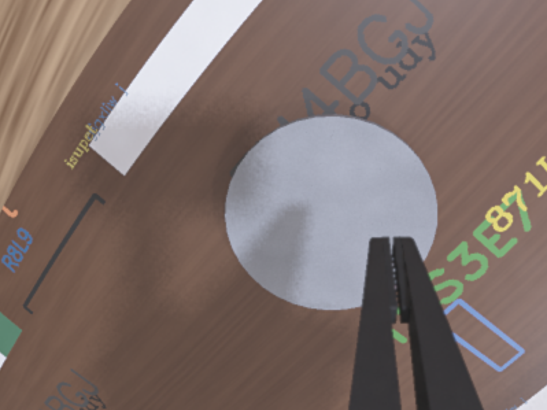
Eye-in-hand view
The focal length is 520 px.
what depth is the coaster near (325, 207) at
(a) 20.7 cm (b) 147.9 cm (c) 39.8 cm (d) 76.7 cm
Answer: a
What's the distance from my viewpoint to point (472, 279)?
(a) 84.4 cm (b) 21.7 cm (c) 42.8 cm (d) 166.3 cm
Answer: b
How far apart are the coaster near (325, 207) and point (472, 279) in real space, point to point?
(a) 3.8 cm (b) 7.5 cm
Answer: b
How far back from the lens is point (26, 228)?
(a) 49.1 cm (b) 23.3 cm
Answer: b
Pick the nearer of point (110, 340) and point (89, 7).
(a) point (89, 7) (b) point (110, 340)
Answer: a
